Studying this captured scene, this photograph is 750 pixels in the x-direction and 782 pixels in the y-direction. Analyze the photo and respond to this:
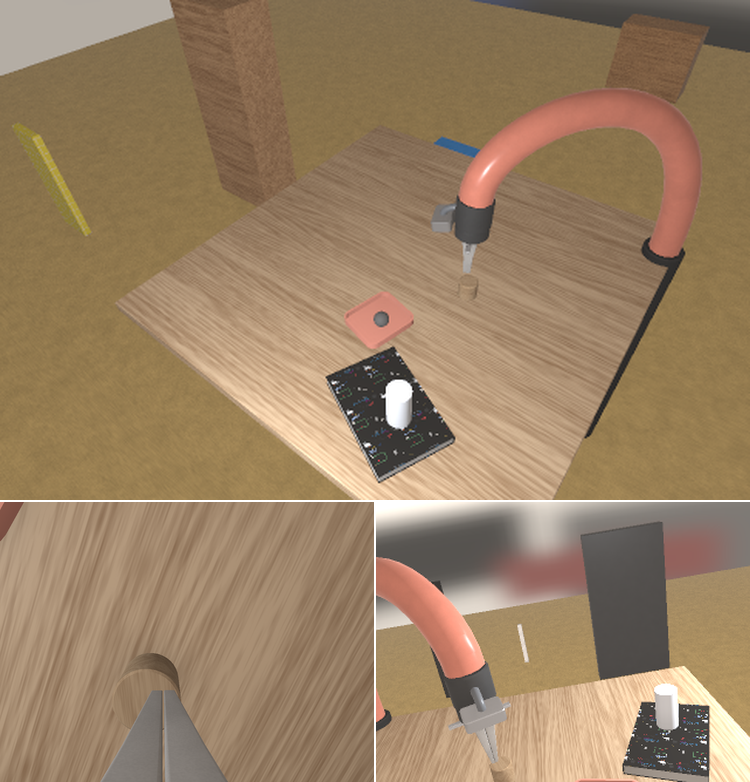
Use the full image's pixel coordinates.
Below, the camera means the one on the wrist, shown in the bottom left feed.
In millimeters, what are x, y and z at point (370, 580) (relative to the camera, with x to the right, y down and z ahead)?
(129, -44, 186)

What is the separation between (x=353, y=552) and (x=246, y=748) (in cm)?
16.4

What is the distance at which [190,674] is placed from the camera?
189 millimetres

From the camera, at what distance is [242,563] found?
0.579 ft

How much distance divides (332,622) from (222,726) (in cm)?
11.4

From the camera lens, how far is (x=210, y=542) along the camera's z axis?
0.172 metres

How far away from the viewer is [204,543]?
0.563 feet

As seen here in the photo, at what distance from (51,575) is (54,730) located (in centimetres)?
12.1

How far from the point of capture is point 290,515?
0.173 meters

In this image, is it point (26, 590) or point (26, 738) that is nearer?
point (26, 590)

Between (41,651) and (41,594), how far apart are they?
0.139ft

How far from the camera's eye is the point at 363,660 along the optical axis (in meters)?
0.197

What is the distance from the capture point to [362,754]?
0.702 feet

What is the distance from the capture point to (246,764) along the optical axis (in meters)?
0.208

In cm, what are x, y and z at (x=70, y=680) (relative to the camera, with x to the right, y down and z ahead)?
(-9.0, 2.9, 18.3)
